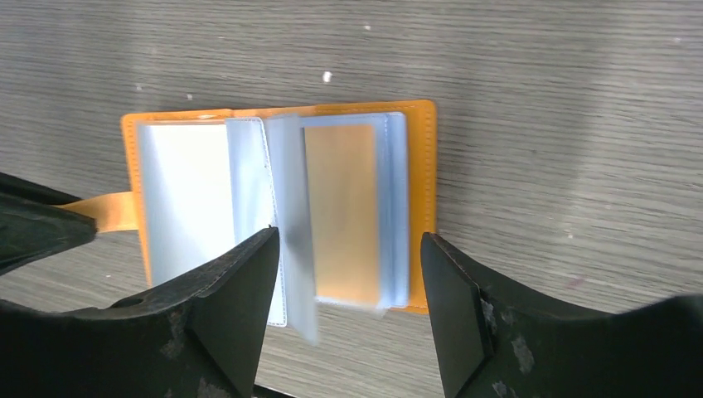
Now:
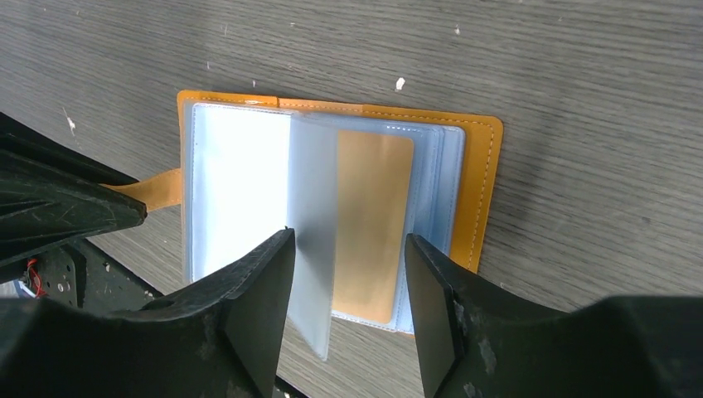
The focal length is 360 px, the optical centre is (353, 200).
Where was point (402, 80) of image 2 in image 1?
[328, 73]
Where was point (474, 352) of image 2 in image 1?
on the gripper
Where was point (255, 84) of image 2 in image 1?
[191, 97]
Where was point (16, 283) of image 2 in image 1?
out of view
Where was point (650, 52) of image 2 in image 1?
[508, 27]
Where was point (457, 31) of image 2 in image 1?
[367, 27]
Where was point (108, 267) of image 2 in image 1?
hidden
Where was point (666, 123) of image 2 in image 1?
[530, 77]
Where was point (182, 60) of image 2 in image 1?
[109, 85]
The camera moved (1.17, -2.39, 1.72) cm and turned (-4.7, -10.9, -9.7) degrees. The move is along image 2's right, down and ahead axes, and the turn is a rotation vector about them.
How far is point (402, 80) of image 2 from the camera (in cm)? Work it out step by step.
Same point in image 1: (328, 73)
Lens distortion: small
With the camera's turn undone = (328, 73) rotated by (4.7, 10.9, 9.7) degrees = (422, 41)
Parallax in y = 41 - 80 = -39 px
Pixels from centre = 41 - 200 = -159 px
Depth = (focal length × move down - pixels from centre × move ahead) / parallax = (360 × (-2.39) - (-159) × 1.72) / (-39) = (-860.4 - (-273.48)) / (-39) = -586.92 / (-39) = 15.0 cm
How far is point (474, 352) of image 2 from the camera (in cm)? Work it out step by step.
Same point in image 1: it moves with the camera, so can't triangulate
Estimated depth ≈ 6.4 cm
